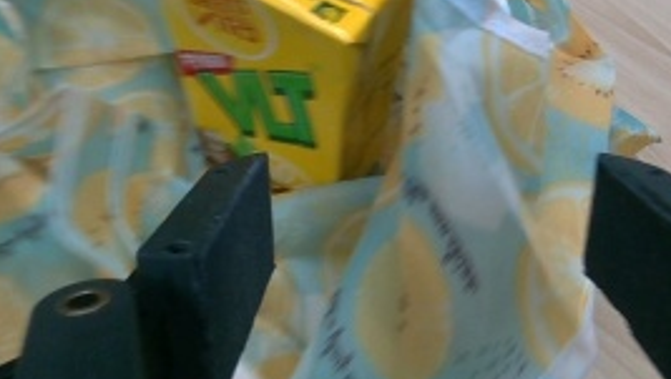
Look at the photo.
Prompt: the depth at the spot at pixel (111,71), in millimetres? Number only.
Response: 241

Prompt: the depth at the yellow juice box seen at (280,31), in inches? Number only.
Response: 5.5

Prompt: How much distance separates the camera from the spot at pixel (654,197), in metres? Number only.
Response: 0.078

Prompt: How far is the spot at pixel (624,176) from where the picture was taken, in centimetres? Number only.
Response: 8.4

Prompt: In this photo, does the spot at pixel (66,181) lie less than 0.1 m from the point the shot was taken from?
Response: nope

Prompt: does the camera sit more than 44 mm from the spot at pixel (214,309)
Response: yep

